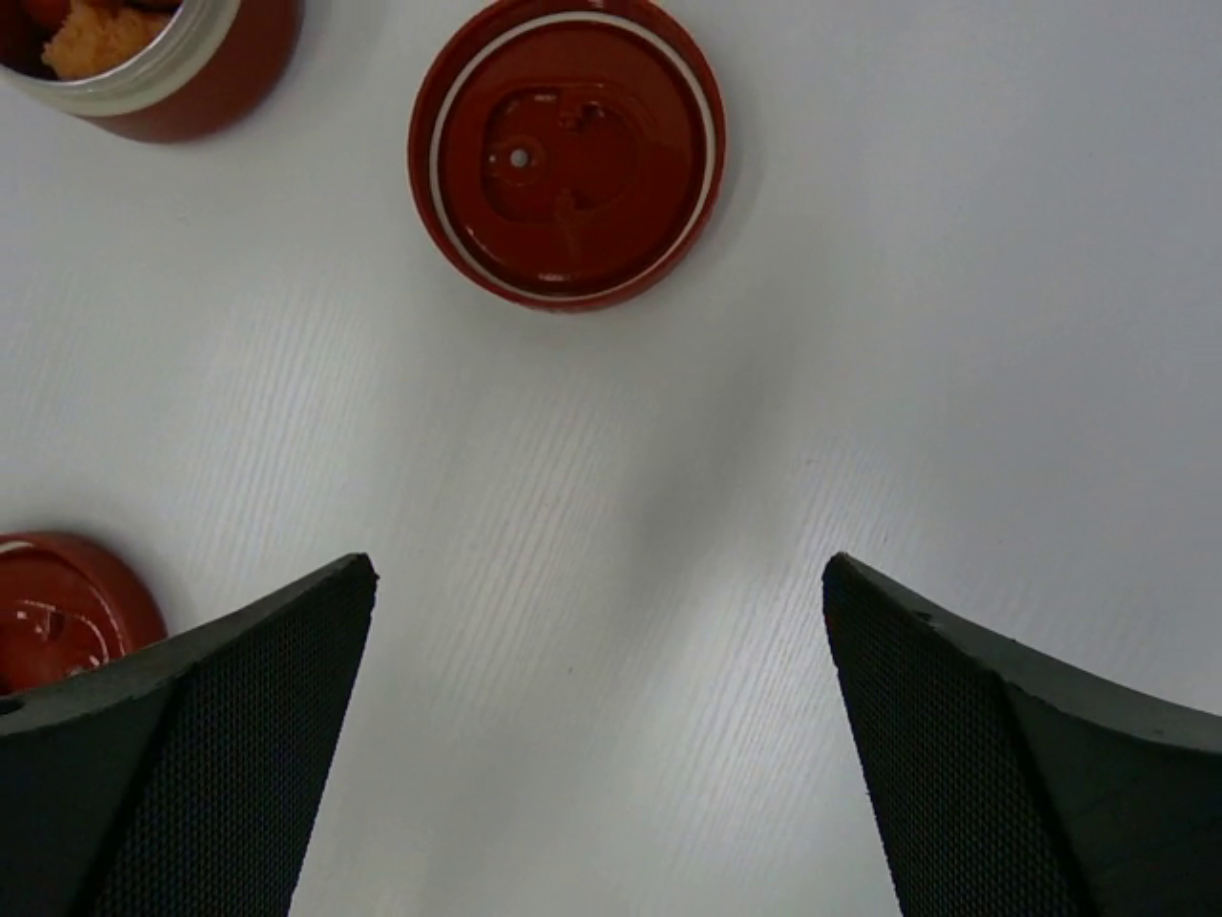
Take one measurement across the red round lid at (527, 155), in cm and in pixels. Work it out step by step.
Physical size ≈ 11.6 cm
Edges: (409, 155), (724, 155)
Size in the image = 724 − 409 = 315 px
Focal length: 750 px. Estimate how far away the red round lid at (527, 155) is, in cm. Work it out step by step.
Depth = focal length × physical size ÷ size in the image = 750 × 11.6 ÷ 315 = 27.6 cm
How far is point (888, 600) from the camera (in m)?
0.116
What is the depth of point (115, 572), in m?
0.311
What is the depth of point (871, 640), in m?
0.122
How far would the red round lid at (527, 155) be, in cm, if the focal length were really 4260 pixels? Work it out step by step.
Depth = focal length × physical size ÷ size in the image = 4260 × 11.6 ÷ 315 = 156.9 cm
